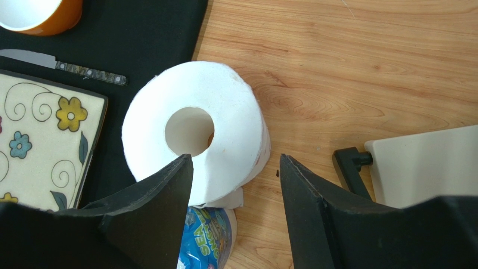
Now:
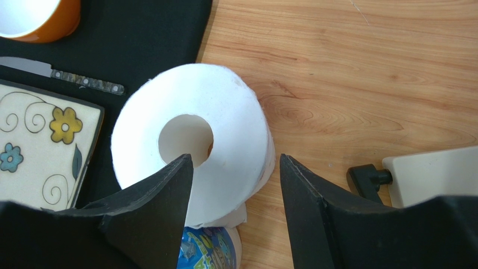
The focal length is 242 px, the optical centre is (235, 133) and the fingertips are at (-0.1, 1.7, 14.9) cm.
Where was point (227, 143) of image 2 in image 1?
[227, 133]
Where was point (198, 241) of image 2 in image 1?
[197, 212]
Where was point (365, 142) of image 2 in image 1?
[350, 127]
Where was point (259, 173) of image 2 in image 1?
[255, 159]
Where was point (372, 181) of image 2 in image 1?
[355, 162]
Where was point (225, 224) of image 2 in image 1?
[224, 206]
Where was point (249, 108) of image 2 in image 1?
[246, 101]
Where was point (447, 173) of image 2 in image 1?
[420, 154]
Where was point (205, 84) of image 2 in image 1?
[206, 80]
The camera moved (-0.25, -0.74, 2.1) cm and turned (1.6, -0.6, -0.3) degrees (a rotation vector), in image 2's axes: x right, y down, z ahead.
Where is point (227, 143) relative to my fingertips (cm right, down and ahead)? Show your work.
In image 1: (227, 133)
Lens distortion: small
With the camera's turn undone = (227, 133) rotated by (-1.6, 0.6, 0.3) degrees = (230, 140)
Parallax in x = 230 − 227 = 3 px, too small to triangulate
Depth ≈ 15.3 cm
Right of the camera = (x − centre x) × depth / focal length = (227 − 235) × 15.3 / 242 = -0.5 cm
Down from the camera = (y − centre y) × depth / focal length = (143 − 133) × 15.3 / 242 = 0.6 cm
Offset = (right, down, depth) − fingertips = (-0.5, 0.6, 15.3) − (-0.1, 1.7, 14.9) = (-0.4, -1.1, 0.4) cm
Is that point where the fingertips would close? maybe
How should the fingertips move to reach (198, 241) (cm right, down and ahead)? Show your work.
In image 1: (197, 212)
Lens distortion: small
With the camera's turn undone = (197, 212) rotated by (-1.6, 0.6, 0.3) degrees = (199, 219)
Parallax in y = 219 − 241 = -22 px
Pixels from centre = 219 − 133 = 86 px
Depth = (focal length × move down − pixels from centre × move ahead) / parallax = (242 × (-0.74) − 86 × 2.1) / (-22) = (-179.08 − 180.6) / (-22) = -359.68 / (-22) = 16.3 cm
Right of the camera = (x − centre x) × depth / focal length = (198 − 235) × 16.3 / 242 = -2.5 cm
Down from the camera = (y − centre y) × depth / focal length = (241 − 133) × 16.3 / 242 = 7.3 cm
Offset = (right, down, depth) − fingertips = (-2.5, 7.3, 16.3) − (-0.1, 1.7, 14.9) = (-2.4, 5.6, 1.4) cm
Is that point where the fingertips would close? no
